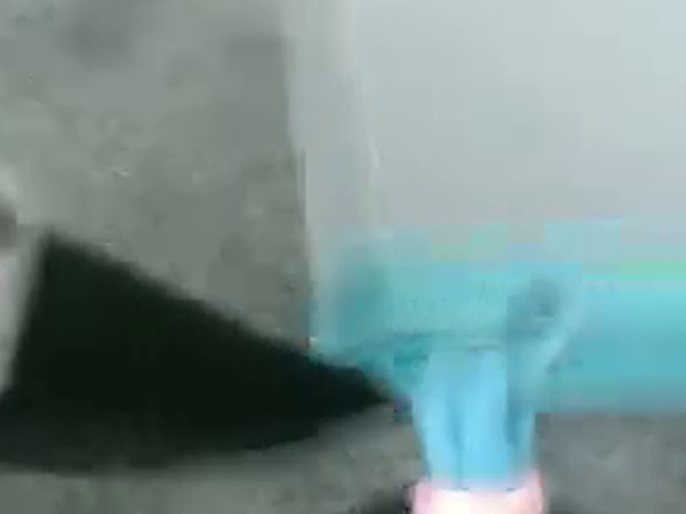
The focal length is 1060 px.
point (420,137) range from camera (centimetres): 23.0
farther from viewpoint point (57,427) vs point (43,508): point (43,508)
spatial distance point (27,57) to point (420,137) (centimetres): 8.2
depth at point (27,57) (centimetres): 23.8
